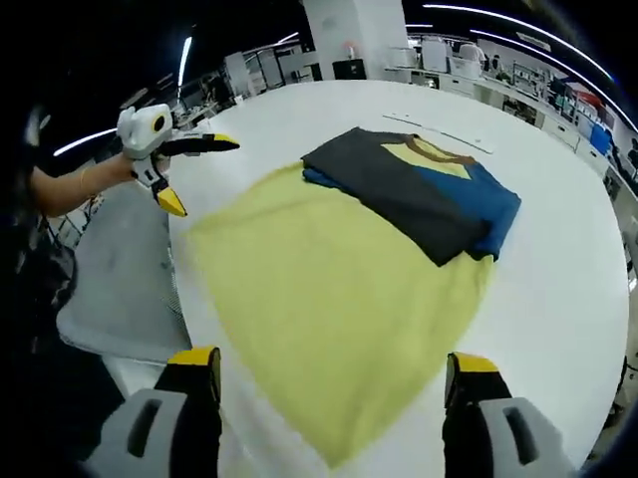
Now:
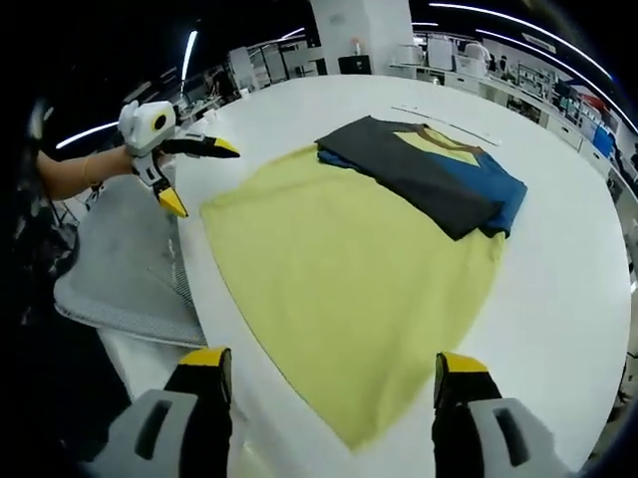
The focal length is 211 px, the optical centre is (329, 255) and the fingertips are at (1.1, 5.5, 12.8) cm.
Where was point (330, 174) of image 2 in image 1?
[315, 195]
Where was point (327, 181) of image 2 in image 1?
[311, 202]
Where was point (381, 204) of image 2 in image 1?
[365, 227]
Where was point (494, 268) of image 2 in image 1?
[480, 293]
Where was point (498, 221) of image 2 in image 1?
[487, 243]
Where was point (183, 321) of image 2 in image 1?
[177, 342]
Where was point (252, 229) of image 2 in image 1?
[238, 254]
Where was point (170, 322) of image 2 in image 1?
[168, 346]
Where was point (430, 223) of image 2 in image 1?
[414, 247]
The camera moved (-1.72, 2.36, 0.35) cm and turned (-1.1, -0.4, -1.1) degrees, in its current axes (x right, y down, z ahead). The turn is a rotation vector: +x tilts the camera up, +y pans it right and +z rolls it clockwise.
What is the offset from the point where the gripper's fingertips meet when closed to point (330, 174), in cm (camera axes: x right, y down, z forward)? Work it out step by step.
In image 1: (315, 195)
Lens distortion: too large to triangulate
Depth by eye ≈ 27.8 cm
Right of the camera ≈ 0.1 cm
Down from the camera ≈ -11.3 cm
Offset = (right, down, depth) - fingertips = (0.1, -11.3, 27.8) - (1.1, 5.5, 12.8) = (-1.0, -16.8, 15.0) cm
Between the fingers? no
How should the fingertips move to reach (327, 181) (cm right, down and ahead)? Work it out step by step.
In image 1: (311, 202)
Lens distortion: too large to triangulate
Depth by eye ≈ 26.9 cm
Right of the camera ≈ -0.3 cm
Down from the camera ≈ -9.9 cm
Offset = (right, down, depth) - fingertips = (-0.3, -9.9, 26.9) - (1.1, 5.5, 12.8) = (-1.4, -15.4, 14.1) cm
Between the fingers? no
